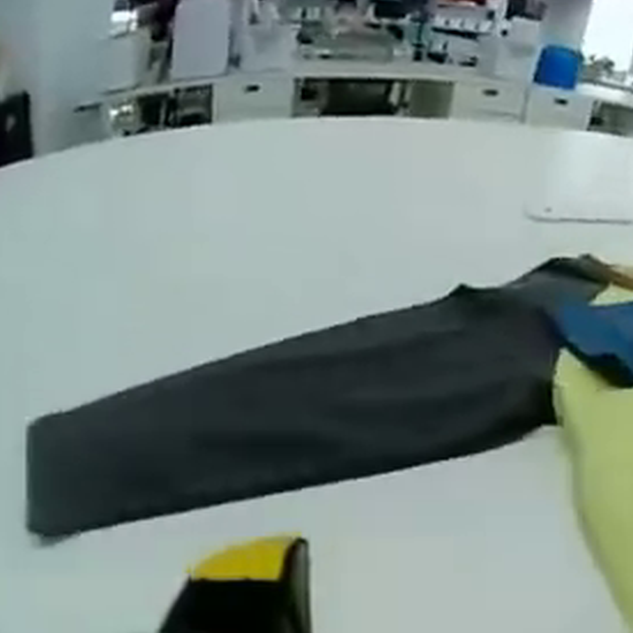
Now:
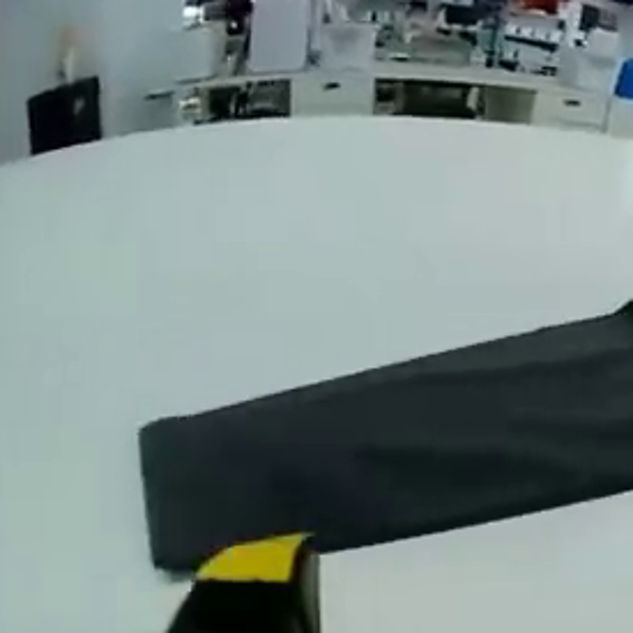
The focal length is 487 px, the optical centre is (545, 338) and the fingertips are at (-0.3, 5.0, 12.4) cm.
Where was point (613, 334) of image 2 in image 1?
[442, 318]
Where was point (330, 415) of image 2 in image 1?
[178, 402]
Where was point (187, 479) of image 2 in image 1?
[63, 462]
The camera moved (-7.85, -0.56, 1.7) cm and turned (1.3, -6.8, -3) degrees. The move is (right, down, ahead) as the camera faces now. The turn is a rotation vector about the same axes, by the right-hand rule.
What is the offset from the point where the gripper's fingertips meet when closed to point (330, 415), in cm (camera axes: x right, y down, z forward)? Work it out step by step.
In image 1: (178, 402)
Lens distortion: too large to triangulate
Depth ~ 21.8 cm
Right of the camera ~ -10.4 cm
Down from the camera ~ 3.7 cm
Offset = (right, down, depth) - fingertips = (-10.4, 3.7, 21.8) - (-0.3, 5.0, 12.4) = (-10.1, -1.3, 9.4) cm
Between the fingers? no
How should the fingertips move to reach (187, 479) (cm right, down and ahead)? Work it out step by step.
In image 1: (63, 462)
Lens distortion: too large to triangulate
Depth ~ 16.5 cm
Right of the camera ~ -15.8 cm
Down from the camera ~ 6.2 cm
Offset = (right, down, depth) - fingertips = (-15.8, 6.2, 16.5) - (-0.3, 5.0, 12.4) = (-15.5, 1.2, 4.1) cm
Between the fingers? no
